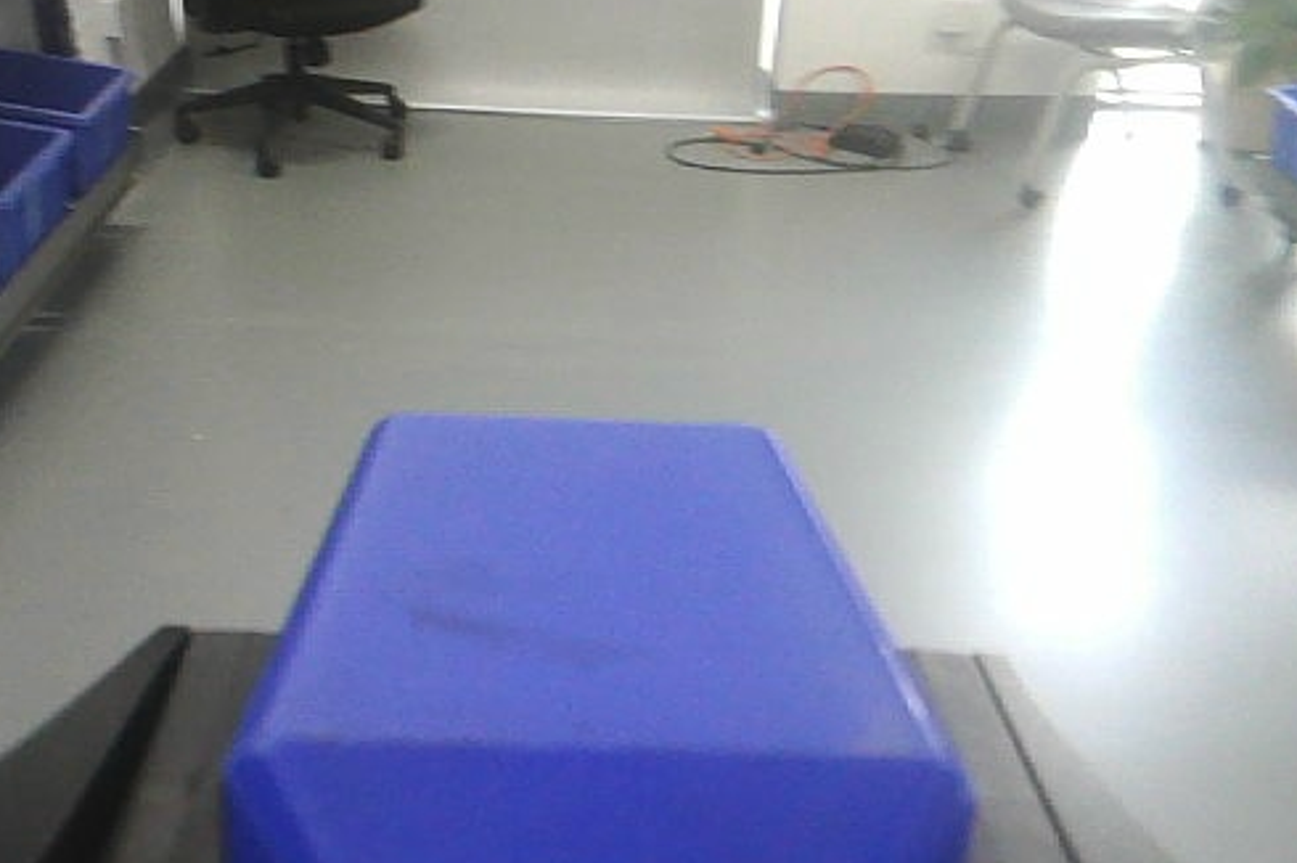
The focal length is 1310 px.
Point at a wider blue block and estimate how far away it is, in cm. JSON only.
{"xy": [604, 800], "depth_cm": 7.6}
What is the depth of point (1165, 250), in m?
2.854
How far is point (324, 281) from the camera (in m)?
2.686
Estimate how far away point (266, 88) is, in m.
3.411
